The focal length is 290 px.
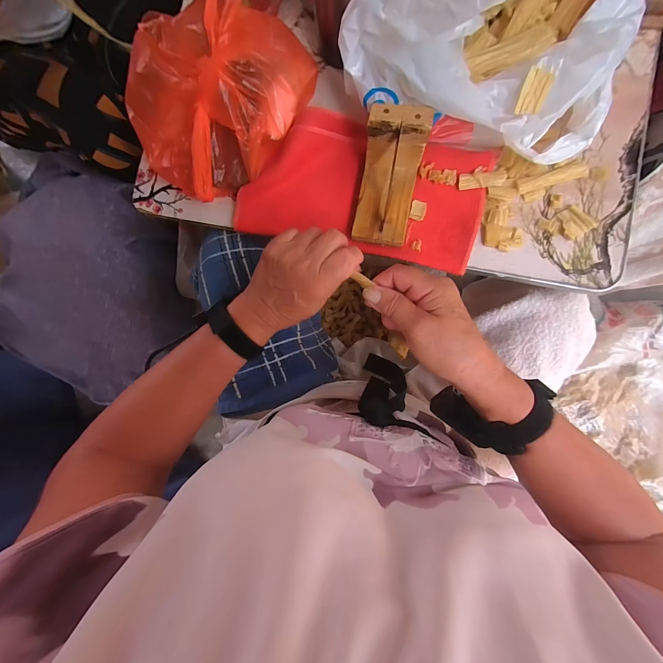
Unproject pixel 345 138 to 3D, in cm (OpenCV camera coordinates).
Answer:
(1.6, -22.9, 34.4)

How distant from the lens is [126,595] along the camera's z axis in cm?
14.4

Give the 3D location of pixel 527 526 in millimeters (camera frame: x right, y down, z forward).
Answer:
(133, 133, 197)

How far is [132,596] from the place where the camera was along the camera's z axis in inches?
5.65

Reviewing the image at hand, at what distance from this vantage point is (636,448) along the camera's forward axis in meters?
0.56

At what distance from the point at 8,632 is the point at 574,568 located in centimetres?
32.0

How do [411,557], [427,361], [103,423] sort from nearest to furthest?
[411,557]
[427,361]
[103,423]

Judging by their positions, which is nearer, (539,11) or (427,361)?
(427,361)

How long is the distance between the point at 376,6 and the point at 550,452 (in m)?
0.40

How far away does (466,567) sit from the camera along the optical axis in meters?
0.16

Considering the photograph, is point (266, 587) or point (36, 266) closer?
point (266, 587)

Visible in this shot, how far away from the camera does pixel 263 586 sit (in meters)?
0.14

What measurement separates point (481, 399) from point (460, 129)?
294 mm

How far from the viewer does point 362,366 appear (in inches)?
21.27

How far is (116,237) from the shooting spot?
1.675 feet

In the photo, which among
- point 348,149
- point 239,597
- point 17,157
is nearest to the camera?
point 239,597

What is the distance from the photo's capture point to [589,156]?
333 millimetres

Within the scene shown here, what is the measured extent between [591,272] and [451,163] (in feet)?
0.66

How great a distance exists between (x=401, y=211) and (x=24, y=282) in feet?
2.32

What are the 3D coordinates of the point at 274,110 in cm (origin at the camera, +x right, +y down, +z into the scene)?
(-6.5, -25.2, 33.1)

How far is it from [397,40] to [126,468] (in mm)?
442

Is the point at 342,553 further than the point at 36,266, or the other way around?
the point at 36,266

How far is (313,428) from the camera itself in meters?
0.27
